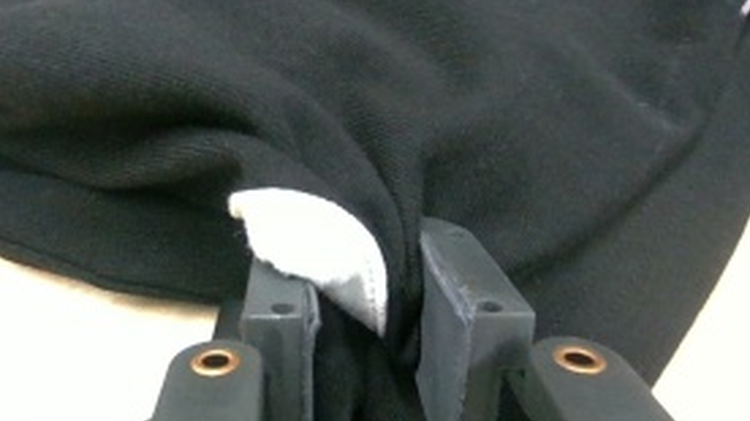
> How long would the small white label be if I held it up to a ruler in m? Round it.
0.03
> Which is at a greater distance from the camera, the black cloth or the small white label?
black cloth
